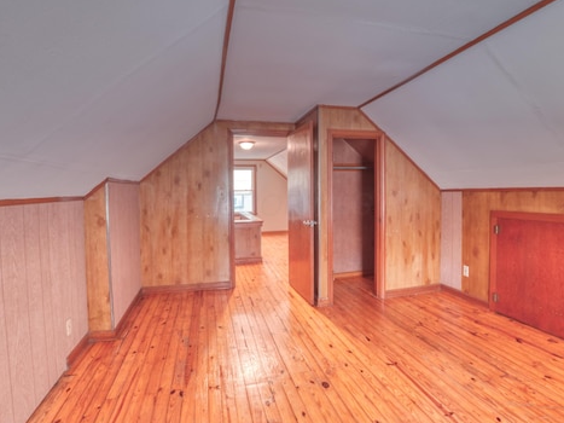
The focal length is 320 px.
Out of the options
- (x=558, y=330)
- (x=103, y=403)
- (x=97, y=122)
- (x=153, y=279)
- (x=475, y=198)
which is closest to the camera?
(x=97, y=122)

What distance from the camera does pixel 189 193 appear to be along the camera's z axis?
12.7 ft

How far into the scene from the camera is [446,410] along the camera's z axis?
175 cm

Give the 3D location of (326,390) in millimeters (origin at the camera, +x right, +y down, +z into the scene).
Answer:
(278, 1093, 1965)

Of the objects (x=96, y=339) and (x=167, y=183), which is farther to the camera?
(x=167, y=183)

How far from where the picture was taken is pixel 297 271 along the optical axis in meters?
3.77

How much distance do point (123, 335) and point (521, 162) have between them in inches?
141

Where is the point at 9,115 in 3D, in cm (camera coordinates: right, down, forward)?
(-86, -30, 104)

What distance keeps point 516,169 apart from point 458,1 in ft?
5.61

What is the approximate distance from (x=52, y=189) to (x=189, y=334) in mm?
1554

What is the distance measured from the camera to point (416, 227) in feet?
11.9

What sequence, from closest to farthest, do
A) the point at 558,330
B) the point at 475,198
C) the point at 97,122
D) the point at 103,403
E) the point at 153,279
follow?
the point at 97,122 → the point at 103,403 → the point at 558,330 → the point at 475,198 → the point at 153,279

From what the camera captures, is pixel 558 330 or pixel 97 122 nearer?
pixel 97 122

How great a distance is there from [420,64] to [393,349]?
2.11 m

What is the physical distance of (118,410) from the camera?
6.05ft

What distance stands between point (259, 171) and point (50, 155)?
728 cm

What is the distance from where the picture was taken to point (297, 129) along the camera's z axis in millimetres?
3652

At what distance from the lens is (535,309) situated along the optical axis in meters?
2.71

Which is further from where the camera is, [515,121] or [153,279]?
[153,279]

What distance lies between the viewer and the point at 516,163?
2.51m

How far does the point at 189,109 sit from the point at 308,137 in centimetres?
126

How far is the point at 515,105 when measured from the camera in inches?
79.7

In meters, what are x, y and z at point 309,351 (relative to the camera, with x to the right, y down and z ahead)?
(0.22, 1.06, 2.45)
